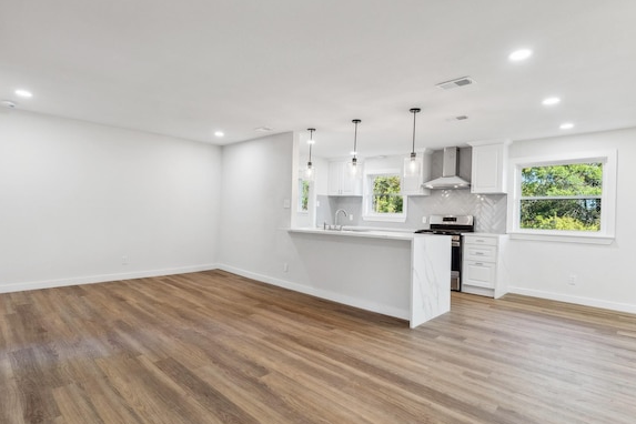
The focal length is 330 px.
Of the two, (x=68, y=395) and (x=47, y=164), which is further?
(x=47, y=164)

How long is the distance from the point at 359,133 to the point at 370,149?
133 centimetres

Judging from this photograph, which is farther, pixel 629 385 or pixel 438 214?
pixel 438 214

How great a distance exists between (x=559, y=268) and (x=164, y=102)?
20.0 ft

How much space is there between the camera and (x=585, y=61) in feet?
8.83

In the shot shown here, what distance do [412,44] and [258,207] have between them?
393 cm

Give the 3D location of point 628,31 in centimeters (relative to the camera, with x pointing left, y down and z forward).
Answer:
(-207, -120, 227)

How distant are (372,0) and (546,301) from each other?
5139mm

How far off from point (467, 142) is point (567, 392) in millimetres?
4173

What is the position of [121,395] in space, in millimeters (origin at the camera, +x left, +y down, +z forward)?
(1297, 1212, 2129)

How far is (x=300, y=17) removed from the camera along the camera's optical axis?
2.15 meters

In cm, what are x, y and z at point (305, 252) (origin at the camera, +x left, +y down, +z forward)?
(19, 62, 502)

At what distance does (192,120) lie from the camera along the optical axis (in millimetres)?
4767

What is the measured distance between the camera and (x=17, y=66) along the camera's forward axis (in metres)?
2.99

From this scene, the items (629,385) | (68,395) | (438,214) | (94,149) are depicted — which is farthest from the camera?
(438,214)

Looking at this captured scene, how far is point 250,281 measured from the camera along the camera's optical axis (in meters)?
5.67

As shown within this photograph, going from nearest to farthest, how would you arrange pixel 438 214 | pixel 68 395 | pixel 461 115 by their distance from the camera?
pixel 68 395 < pixel 461 115 < pixel 438 214

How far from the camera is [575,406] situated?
223 cm

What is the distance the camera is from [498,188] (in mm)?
5486

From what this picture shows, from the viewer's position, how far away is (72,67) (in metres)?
2.98

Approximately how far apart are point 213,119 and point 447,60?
3.21m

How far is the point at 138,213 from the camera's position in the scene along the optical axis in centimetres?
557

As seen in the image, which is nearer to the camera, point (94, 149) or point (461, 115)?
point (461, 115)
